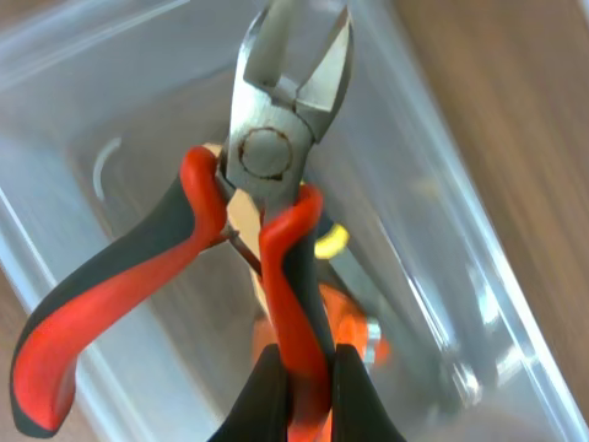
Work out how far the side cutters near (265,152) is from the camera's viewpoint. Give it in centimeters. 7.7 cm
Give me the depth of point (501,297). Give it in centimeters. 29.5 cm
What distance is point (189,372) from the camera at, in centimeters? 25.3 cm
Point (280,391): more than 10 cm from the lens or not? True or false? False
Estimate, in the real 3D scene, the distance from the side cutters near (265,152) to point (280,391). Give it in centimeters. 4.4 cm
How much is the distance from point (192,424) to point (174,289), in centimeters? 8.7 cm
